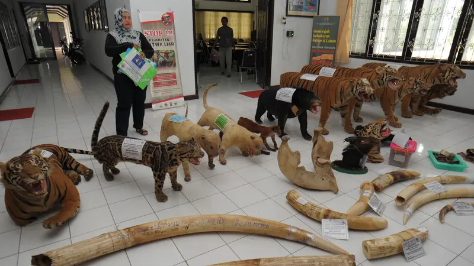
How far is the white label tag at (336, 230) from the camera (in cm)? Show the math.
Edges: (321, 229), (348, 229)
Real size ≈ 19.6 cm
Size in pixels = 348 - 321 = 27 px
Focal length ≈ 280 px
Distance from the camera = focal length · real size / size in pixels = 280 · 19.6 / 27 = 203.3 cm
